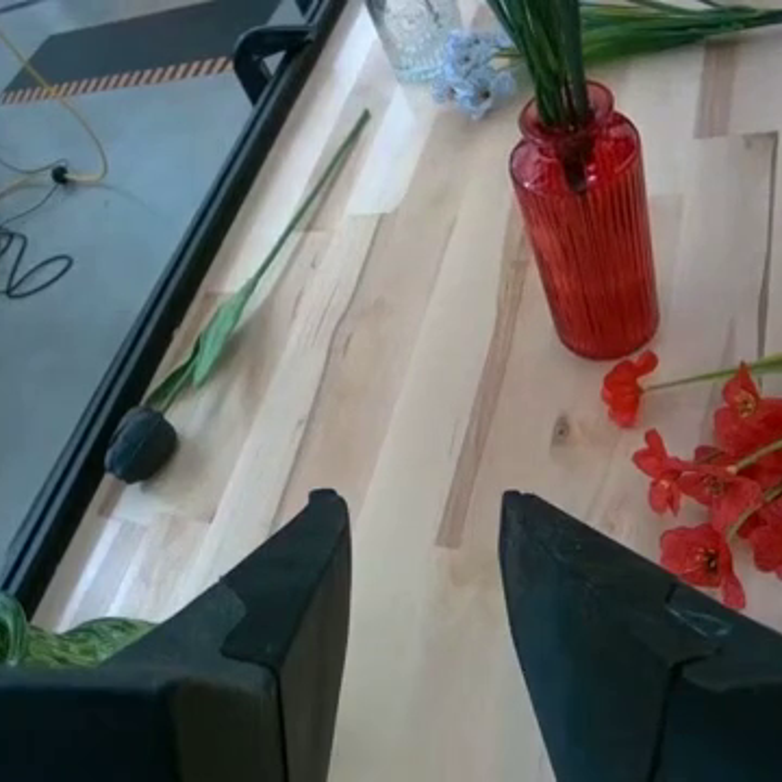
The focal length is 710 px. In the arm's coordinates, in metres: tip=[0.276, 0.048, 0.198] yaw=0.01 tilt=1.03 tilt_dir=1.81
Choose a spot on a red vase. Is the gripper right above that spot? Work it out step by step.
Red vase: at (585, 218)
Where the gripper would land: (588, 754)
Gap right in the picture ≈ 0.044 m
Gap up in the picture ≈ 0.173 m
Picture right, in the arm's axes = (cos(yaw), sin(yaw)) = (cos(0.01), sin(0.01)) = (1.000, 0.010)
Picture up, in the arm's axes = (-sin(yaw), cos(yaw)) = (-0.010, 1.000)
Move = gap right · picture right + gap up · picture up = 0.044 · (1.000, 0.010) + 0.173 · (-0.010, 1.000) = (0.042, 0.173) m
Goal = tip + move = (0.276, 0.048) + (0.042, 0.173) = (0.318, 0.221) m
Length of the move = √(0.042² + 0.173²) = 0.178 m
Lined up (within 0.02 m)? 0.178 ≥ 0.02, so no
